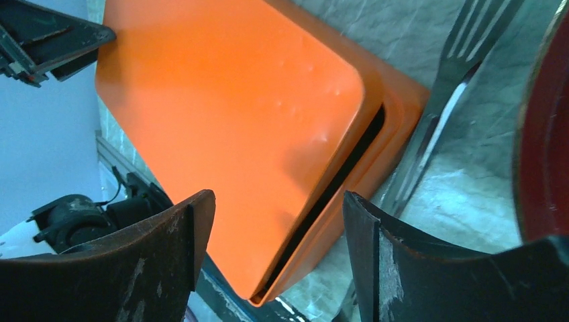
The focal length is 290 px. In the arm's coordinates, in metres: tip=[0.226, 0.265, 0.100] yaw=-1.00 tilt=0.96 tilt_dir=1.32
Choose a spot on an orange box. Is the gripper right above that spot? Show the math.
Orange box: at (267, 115)
Going straight down, the gripper lands at: (295, 190)
Offset right in the image ≈ -0.021 m
Offset up in the image ≈ 0.039 m
Image right, in the arm's axes = (cos(yaw), sin(yaw)) = (cos(-1.00), sin(-1.00)) = (0.540, -0.841)
Image up, in the arm's axes = (-sin(yaw), cos(yaw)) = (0.841, 0.540)
Move = offset right × image right + offset up × image up = -0.021 × (0.540, -0.841) + 0.039 × (0.841, 0.540) = (0.021, 0.039) m
Goal = tip + move = (0.226, 0.265) + (0.021, 0.039) = (0.247, 0.304) m
Length of the move = √(0.021² + 0.039²) = 0.044 m
Lined up (within 0.02 m)? 0.044 ≥ 0.02, so no
